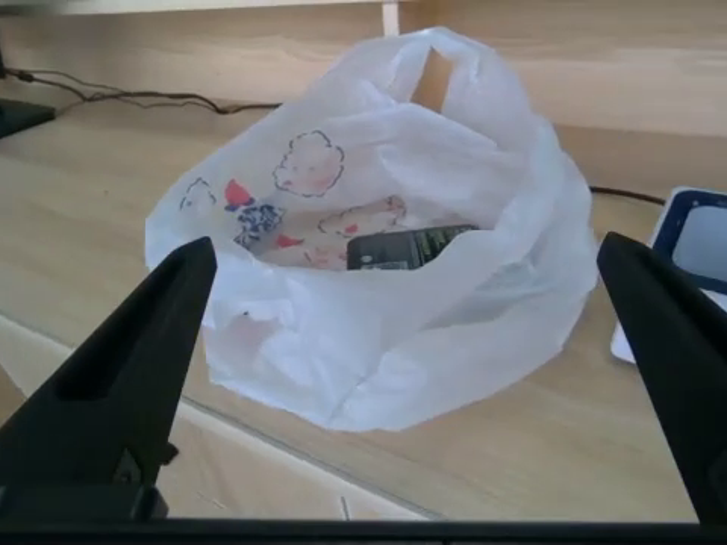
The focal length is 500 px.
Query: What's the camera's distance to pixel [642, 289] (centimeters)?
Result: Its depth is about 9.8 centimeters.
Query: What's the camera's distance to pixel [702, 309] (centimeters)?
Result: Its depth is about 9.0 centimeters.
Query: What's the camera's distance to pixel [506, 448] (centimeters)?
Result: Its depth is about 26.8 centimeters.
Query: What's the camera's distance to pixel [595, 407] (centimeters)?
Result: Its depth is about 28.2 centimeters.
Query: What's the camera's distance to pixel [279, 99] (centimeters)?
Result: Its depth is about 80.1 centimeters.
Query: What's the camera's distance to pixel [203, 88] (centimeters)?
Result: Its depth is about 86.8 centimeters.
